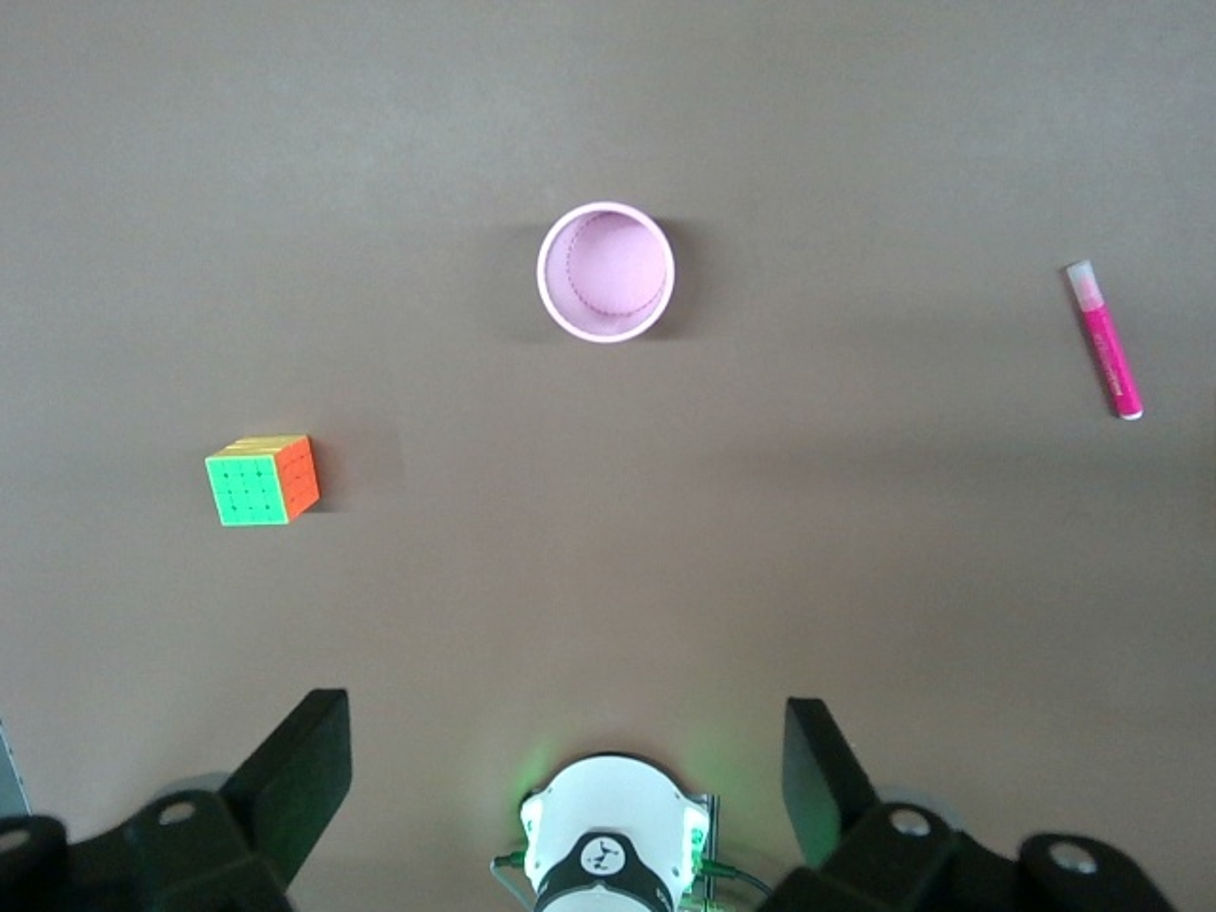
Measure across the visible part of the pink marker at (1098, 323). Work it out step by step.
Real size ≈ 13.0 cm
Edges: (1077, 262), (1133, 418)
Apparent size = √((1133 − 1077)² + (418 − 262)²) = 166 px
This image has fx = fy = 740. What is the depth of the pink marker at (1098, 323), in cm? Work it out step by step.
Depth = focal length × real size ÷ apparent size = 740 × 13.0 ÷ 166 = 58.0 cm
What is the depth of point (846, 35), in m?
0.509
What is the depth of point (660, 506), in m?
0.630
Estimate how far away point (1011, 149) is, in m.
0.524
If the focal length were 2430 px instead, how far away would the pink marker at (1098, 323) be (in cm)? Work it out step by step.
Depth = focal length × real size ÷ apparent size = 2430 × 13.0 ÷ 166 = 190.3 cm
